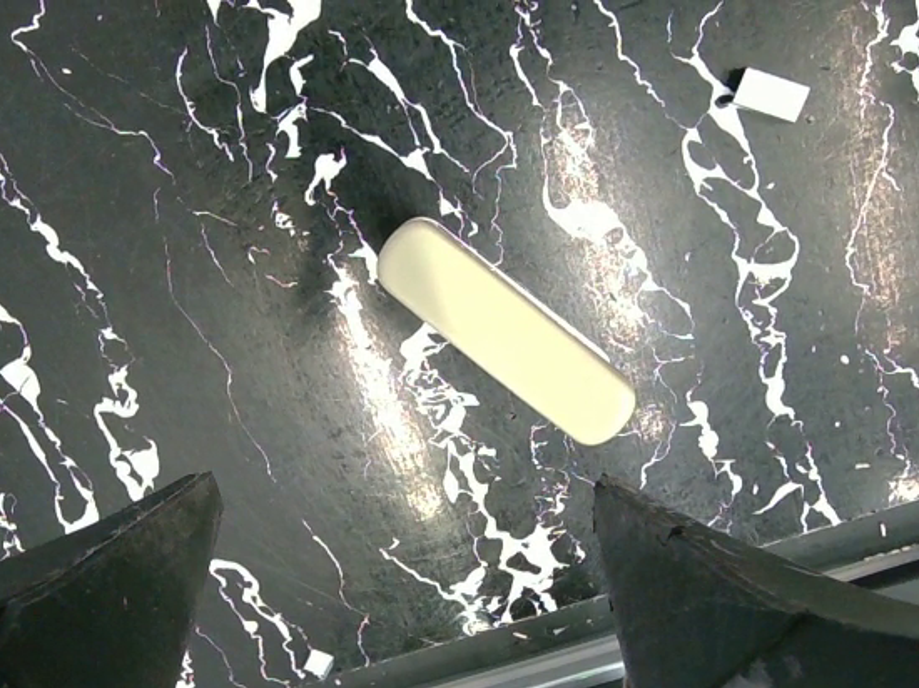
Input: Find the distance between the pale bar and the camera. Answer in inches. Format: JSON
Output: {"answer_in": 8.8}
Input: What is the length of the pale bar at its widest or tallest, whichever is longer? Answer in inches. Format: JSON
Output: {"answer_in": 4.1}
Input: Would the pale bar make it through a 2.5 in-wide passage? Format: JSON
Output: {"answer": true}
